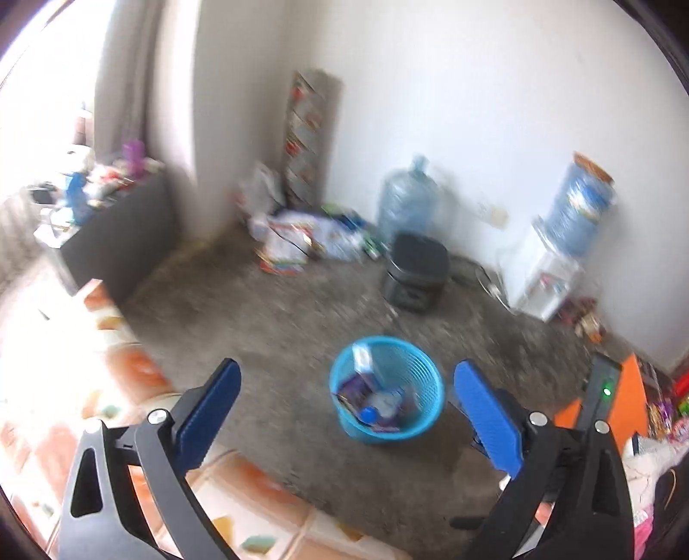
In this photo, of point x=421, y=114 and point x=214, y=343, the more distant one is point x=421, y=114.
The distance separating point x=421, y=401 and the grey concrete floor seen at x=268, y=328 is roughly 54.2 cm.
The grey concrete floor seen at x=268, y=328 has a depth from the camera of 86.4 cm.
